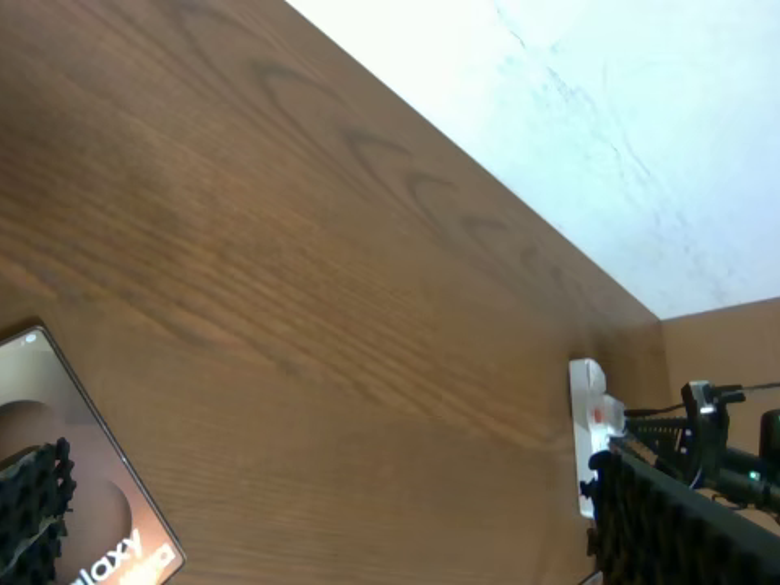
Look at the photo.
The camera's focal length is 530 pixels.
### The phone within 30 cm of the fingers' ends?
Yes.

